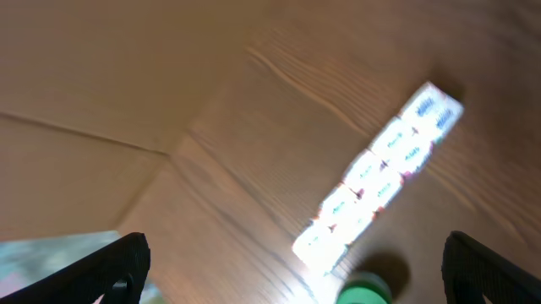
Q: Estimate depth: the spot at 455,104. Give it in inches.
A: around 12.4 in
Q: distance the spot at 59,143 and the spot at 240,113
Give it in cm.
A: around 27.2 cm
